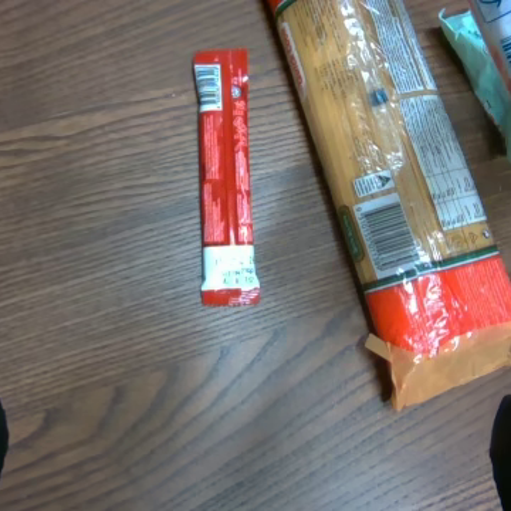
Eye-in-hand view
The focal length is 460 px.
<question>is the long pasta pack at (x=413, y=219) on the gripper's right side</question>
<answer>yes</answer>
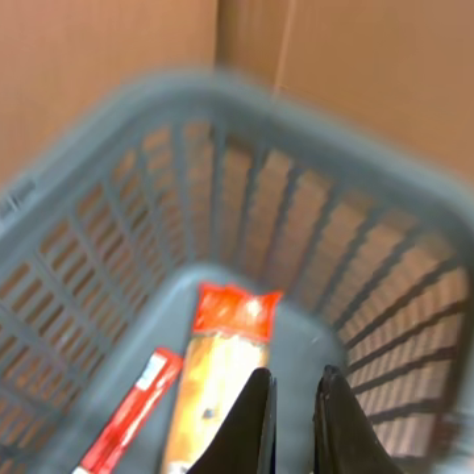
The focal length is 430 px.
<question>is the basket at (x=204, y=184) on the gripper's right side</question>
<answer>no</answer>
